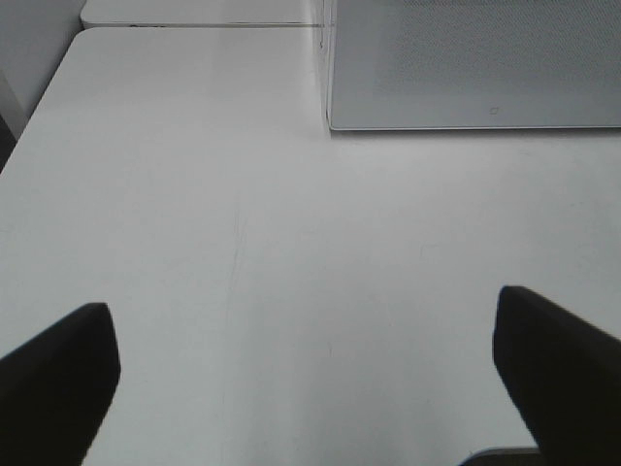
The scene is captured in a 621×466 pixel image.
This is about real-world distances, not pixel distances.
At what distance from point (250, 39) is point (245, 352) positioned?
18.19 inches

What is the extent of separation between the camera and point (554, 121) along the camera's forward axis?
532mm

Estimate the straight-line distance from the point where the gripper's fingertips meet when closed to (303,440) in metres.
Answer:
0.252

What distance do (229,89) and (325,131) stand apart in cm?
14.2

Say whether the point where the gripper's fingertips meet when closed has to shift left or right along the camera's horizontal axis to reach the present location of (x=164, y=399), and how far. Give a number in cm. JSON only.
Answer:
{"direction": "left", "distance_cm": 10.6}

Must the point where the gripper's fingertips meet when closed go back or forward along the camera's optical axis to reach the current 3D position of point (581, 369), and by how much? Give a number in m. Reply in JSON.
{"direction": "back", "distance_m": 0.032}

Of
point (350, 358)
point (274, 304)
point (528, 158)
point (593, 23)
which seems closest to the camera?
point (350, 358)

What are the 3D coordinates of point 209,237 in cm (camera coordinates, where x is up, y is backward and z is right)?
(-2.4, -45.2, -9.4)

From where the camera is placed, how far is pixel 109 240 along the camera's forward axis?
17.69 inches

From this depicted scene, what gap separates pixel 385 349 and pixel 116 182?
317mm

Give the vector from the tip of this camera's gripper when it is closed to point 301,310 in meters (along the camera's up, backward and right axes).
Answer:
(-0.051, -0.282, -0.006)

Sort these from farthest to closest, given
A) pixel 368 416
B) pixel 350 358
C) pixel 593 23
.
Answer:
pixel 593 23 > pixel 350 358 > pixel 368 416

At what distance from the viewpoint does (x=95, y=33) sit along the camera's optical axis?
2.241ft

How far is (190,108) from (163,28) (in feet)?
0.630

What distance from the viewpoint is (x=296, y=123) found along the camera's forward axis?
55.8cm

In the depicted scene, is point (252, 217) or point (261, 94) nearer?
point (252, 217)

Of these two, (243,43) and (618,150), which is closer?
(618,150)

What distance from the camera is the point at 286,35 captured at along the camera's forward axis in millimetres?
683

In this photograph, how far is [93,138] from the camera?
0.541m

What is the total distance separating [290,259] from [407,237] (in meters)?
0.112

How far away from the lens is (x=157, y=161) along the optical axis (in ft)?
1.698

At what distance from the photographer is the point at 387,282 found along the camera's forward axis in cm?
42.1

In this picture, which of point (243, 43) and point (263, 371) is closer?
point (263, 371)

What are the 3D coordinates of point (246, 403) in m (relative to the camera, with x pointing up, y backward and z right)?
(-0.141, -0.354, -0.045)

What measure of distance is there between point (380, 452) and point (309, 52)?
501mm

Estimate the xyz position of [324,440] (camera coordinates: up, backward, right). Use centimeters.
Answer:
(-16.0, -33.8, 1.1)

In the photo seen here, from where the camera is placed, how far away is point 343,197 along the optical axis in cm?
48.4
